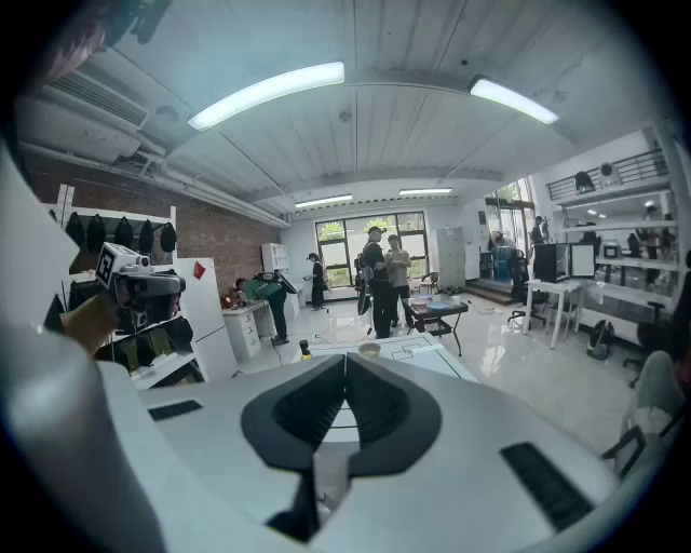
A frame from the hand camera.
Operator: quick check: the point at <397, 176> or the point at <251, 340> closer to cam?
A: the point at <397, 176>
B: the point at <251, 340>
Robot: B: the point at <251, 340>
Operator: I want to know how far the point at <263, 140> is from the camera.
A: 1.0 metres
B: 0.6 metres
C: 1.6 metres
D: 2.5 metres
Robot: C: 1.6 metres
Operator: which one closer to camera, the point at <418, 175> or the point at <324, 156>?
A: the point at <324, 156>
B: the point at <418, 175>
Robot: A: the point at <324, 156>
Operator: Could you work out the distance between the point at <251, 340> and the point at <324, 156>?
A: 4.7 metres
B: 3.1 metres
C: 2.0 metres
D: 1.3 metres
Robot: B: 3.1 metres
